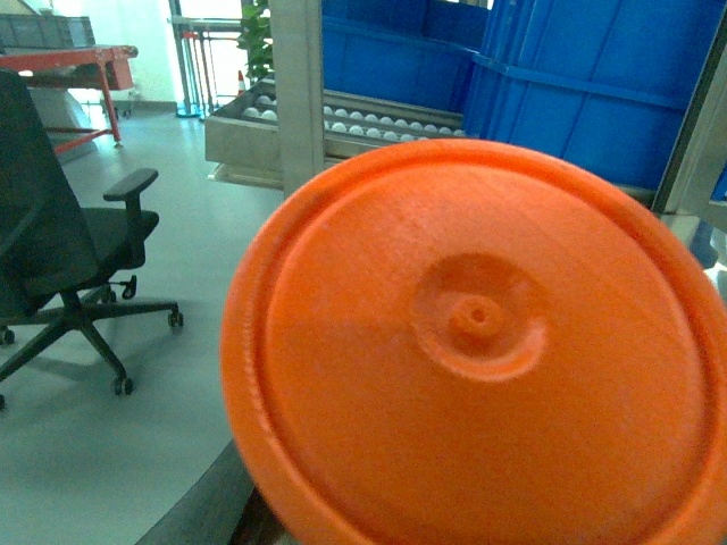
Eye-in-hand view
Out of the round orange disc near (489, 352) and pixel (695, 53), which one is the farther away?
Pixel (695, 53)

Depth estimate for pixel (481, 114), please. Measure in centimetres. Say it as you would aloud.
Eighty-nine centimetres

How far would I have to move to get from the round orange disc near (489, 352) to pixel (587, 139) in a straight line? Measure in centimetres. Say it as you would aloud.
Eighty-five centimetres

